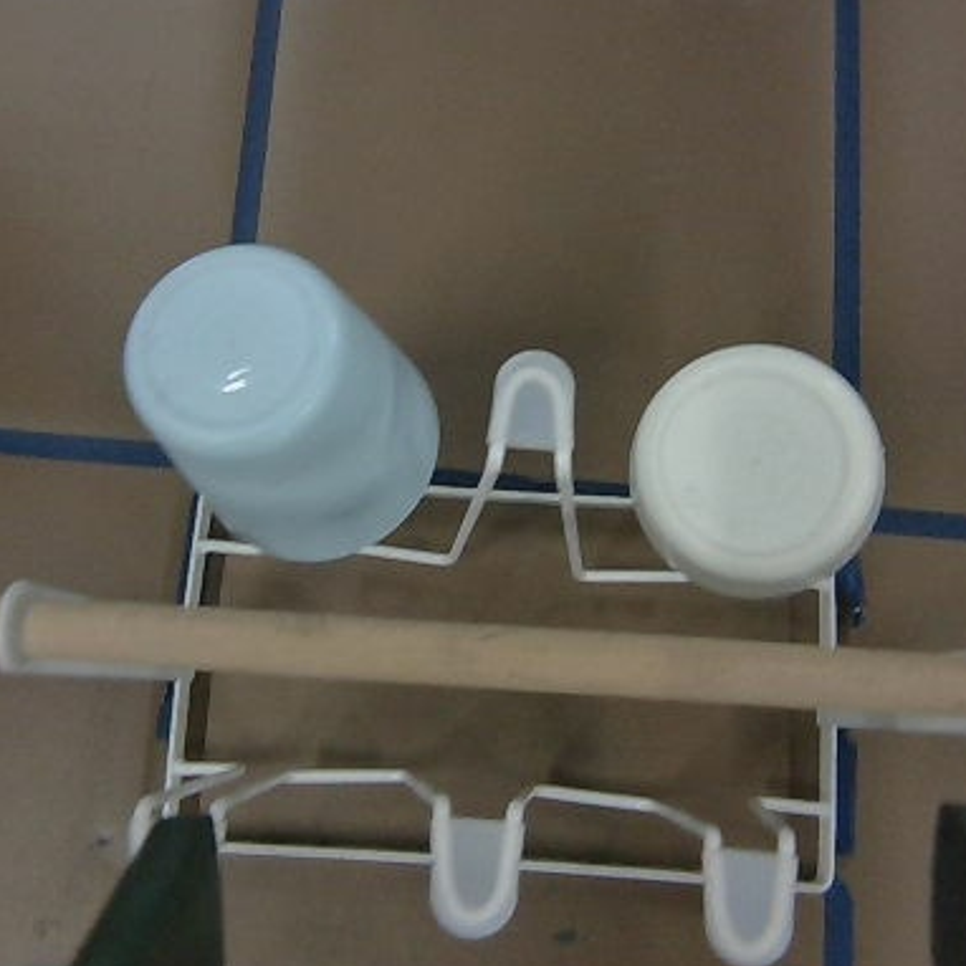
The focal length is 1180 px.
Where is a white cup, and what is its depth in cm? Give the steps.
Pixel: (271, 390)
Opposite edges: (194, 483), (368, 318)
Apparent size = √((368 - 194)² + (483 - 318)²) = 240 px
Actual size ≈ 6.1 cm
Distance from the camera = focal length × actual size / apparent size = 1180 × 6.1 / 240 = 30.0 cm
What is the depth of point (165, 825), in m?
0.14
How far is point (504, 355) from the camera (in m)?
0.45
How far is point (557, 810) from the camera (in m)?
0.41
